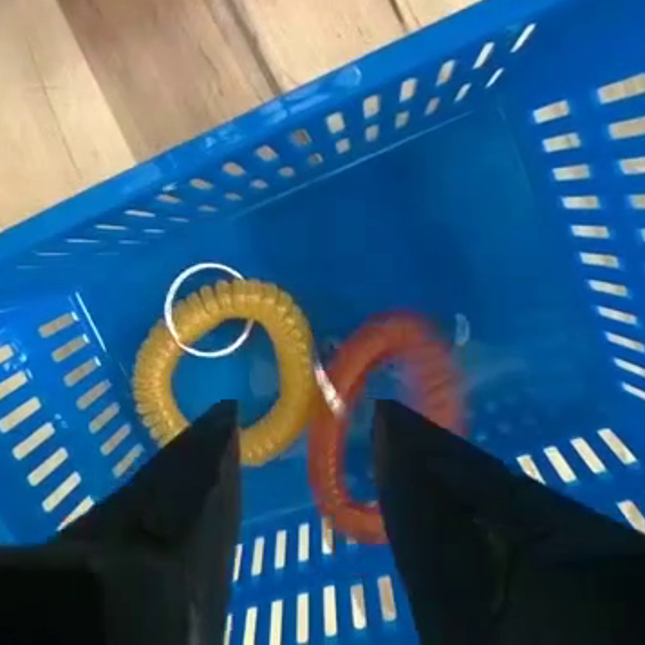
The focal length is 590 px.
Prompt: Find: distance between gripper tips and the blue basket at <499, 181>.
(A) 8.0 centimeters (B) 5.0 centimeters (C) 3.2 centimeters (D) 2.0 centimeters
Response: A

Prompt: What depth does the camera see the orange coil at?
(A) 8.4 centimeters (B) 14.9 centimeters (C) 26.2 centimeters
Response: B

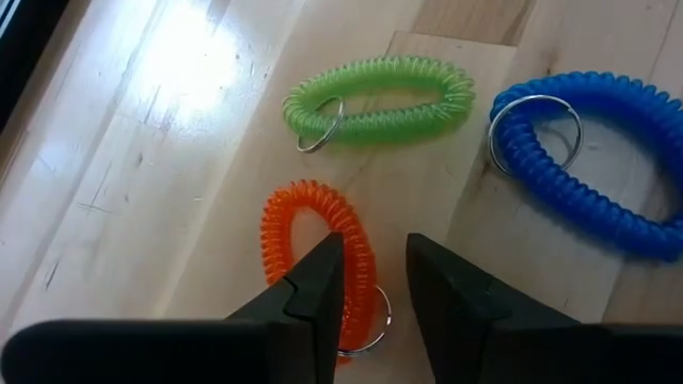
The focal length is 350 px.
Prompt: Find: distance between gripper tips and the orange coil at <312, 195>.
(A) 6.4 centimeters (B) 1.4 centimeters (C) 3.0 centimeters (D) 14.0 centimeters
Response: C

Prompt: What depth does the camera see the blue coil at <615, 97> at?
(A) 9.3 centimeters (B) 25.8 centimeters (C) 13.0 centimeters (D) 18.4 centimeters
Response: A

